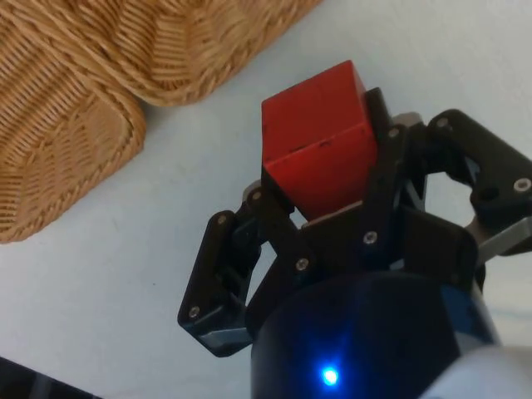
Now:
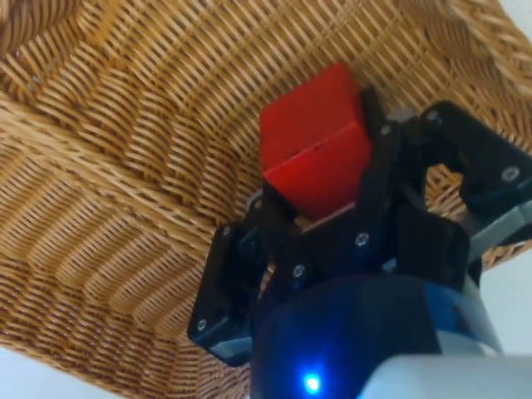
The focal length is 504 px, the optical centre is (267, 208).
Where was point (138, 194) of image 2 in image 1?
out of view
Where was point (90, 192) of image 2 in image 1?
out of view
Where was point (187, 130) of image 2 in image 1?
out of view
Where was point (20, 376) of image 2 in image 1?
out of view
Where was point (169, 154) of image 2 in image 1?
out of view
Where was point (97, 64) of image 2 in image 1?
out of view
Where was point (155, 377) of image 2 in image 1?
out of view
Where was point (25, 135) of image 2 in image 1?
out of view
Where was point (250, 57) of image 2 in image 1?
out of view
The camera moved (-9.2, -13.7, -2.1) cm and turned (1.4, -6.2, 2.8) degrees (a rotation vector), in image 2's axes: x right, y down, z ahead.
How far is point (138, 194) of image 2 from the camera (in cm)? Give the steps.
Same point in image 1: out of view, so can't triangulate
Estimated depth ≈ 27.1 cm
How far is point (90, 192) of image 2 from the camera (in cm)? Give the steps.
Same point in image 1: out of view, so can't triangulate
Estimated depth ≈ 27.3 cm
